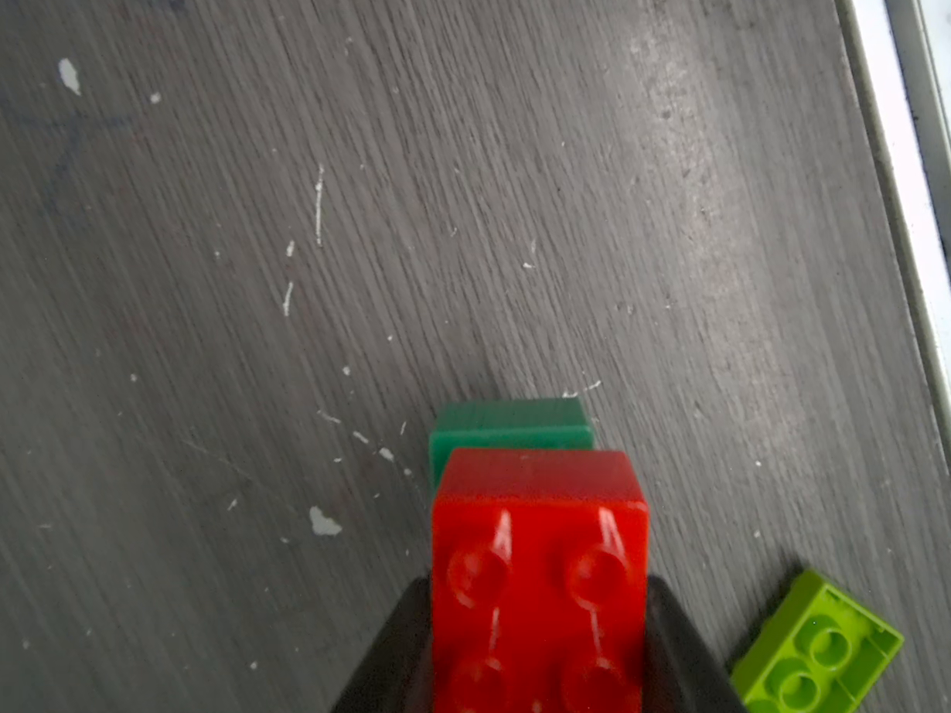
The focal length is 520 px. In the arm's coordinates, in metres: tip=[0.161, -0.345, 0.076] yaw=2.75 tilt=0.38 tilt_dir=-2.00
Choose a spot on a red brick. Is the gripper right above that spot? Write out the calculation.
Red brick: at (539, 672)
Where the gripper would land: (527, 609)
Offset right in the image ~ 0.000 m
Offset up in the image ~ 0.007 m, after correcting for the viewing angle (in raw pixels, the point is below the landing spot)
Image right, in the arm's axes = (cos(yaw), sin(yaw)) = (cos(2.75), sin(2.75)) = (-0.924, 0.382)
Image up, in the arm's axes = (-sin(yaw), cos(yaw)) = (-0.382, -0.924)
Move = offset right * image right + offset up * image up = 0.000 * (-0.924, 0.382) + 0.007 * (-0.382, -0.924) = (-0.003, -0.006) m
Goal = tip + move = (0.161, -0.345) + (-0.003, -0.006) = (0.158, -0.351) m
Distance to move = sqrt((-0.003)**2 + (-0.006)**2) = 0.007 m
Lined up (within 0.02 m)? 0.007 < 0.02, so yes
